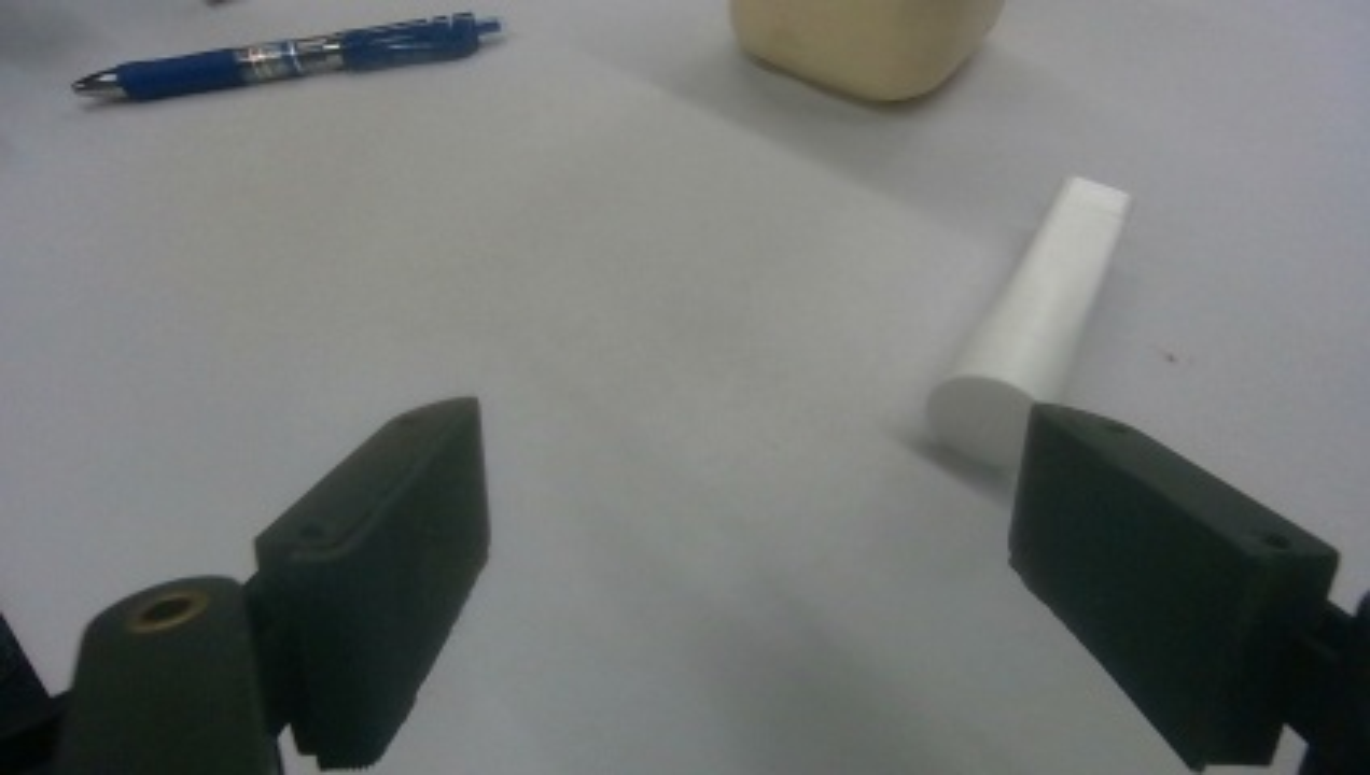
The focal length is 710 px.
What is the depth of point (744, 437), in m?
0.168
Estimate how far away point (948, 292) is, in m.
0.195
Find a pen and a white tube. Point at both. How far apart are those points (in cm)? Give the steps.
Pen: at (285, 59), depth ≈ 25.2 cm
White tube: at (1032, 318), depth ≈ 15.6 cm
Gap in the image plane ≈ 24.4 cm
Depth gap = 25.2 - 15.6 = 9.6 cm
Total distance = √(gap in the image plane² + depth gap²) = √(24.4² + 9.6²) = 26.2 cm
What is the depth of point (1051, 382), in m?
0.147
